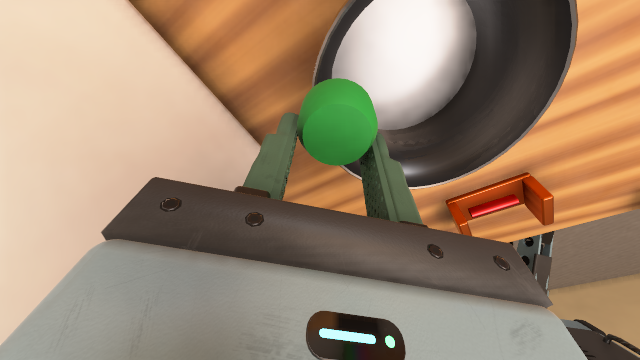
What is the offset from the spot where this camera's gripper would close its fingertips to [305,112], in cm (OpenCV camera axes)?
(-1.4, -0.6, -3.2)

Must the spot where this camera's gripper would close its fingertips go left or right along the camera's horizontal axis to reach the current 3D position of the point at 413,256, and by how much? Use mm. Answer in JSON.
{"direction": "right", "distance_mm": 18}

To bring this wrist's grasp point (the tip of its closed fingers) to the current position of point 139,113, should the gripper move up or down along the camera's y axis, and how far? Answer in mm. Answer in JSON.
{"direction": "up", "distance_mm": 19}

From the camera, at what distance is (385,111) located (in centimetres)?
26.8

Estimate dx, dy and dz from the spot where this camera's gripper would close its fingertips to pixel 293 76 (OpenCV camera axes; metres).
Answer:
(-0.035, -0.083, 0.099)

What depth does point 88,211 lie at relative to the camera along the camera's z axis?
12.0 centimetres

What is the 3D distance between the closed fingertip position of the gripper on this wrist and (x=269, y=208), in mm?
96

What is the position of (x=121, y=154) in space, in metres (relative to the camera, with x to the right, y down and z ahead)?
(-0.124, -0.016, 0.145)

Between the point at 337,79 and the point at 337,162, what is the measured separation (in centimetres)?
4.5

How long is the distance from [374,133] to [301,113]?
0.04 metres

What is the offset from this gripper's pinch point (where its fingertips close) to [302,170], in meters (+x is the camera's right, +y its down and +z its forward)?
(-0.032, 0.015, 0.180)

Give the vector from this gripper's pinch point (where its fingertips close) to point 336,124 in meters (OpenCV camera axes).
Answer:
(0.001, 0.000, -0.033)

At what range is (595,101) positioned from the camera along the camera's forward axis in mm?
256

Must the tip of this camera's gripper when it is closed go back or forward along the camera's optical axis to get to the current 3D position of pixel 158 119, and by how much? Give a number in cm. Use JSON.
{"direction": "forward", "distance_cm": 2.8}

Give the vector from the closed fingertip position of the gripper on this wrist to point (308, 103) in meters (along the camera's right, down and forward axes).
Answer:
(-0.013, -0.010, -0.033)

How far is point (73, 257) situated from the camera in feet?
0.36

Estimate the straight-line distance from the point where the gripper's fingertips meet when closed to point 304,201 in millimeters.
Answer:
231

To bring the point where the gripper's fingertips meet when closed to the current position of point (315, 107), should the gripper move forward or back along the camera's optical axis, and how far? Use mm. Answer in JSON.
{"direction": "back", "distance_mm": 37}

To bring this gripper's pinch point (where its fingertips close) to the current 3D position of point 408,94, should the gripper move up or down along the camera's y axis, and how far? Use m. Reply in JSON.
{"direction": "up", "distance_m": 0.065}

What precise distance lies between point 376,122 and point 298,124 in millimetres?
41
